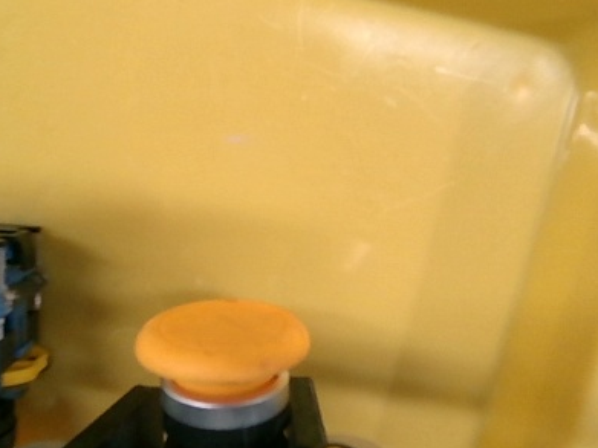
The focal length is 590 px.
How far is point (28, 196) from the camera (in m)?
0.171
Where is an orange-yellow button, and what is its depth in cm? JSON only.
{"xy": [221, 349], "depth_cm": 12.7}
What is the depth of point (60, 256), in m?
0.174
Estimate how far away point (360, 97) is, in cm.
16.8
